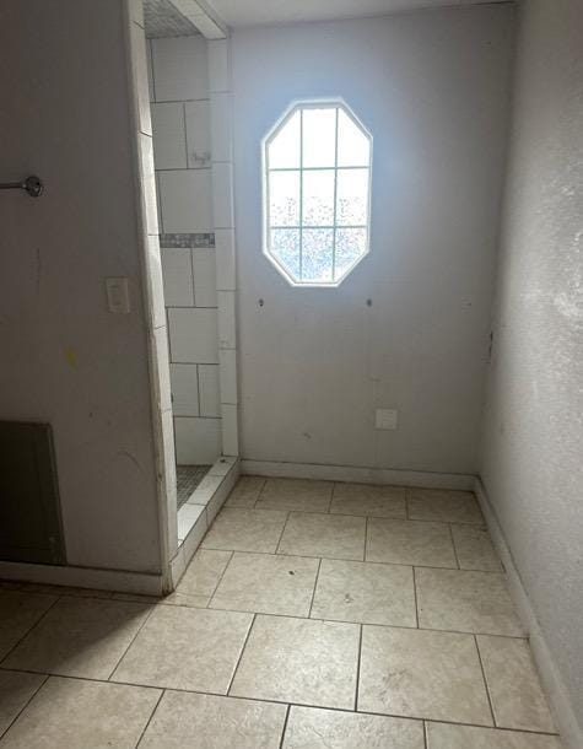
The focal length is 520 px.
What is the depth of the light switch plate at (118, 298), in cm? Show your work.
Endpoints: (116, 277), (119, 313)
Physical size ≈ 11.3 cm
Size in pixels = √((119 − 116)² + (313 − 277)²) = 36 px
Depth = focal length × physical size ÷ size in pixels = 520 × 11.3 ÷ 36 = 163.2 cm
